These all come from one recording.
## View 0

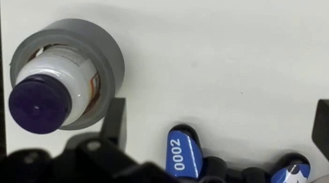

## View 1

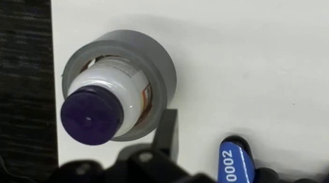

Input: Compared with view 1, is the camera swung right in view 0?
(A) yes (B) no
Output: (A)
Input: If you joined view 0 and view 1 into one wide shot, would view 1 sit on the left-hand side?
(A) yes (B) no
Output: (A)
